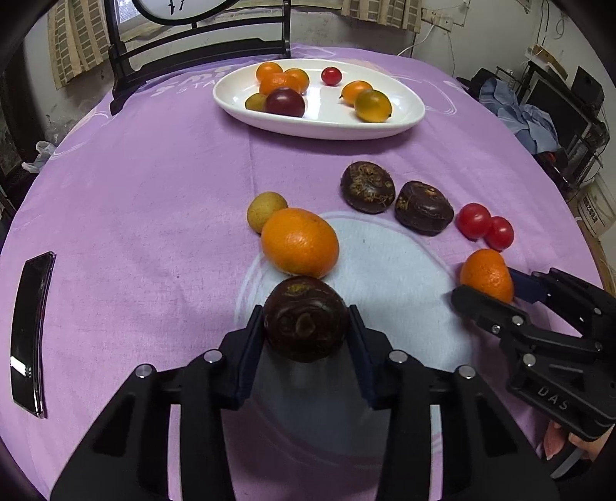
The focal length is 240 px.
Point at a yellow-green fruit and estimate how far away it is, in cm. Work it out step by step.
Position in the image: (268, 202)
Endpoints: (248, 224), (279, 194)
Apparent size = √((279 - 248)² + (224 - 194)²) = 43 px
Real size ≈ 2.7 cm
Depth = focal length · real size / apparent size = 240 · 2.7 / 43 = 15.1 cm
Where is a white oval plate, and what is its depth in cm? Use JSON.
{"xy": [341, 124], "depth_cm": 16.6}
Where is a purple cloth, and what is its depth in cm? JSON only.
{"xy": [139, 202], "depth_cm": 16.3}
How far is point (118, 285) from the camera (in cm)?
12.7
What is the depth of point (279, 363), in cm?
11.5
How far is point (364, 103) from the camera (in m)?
0.204
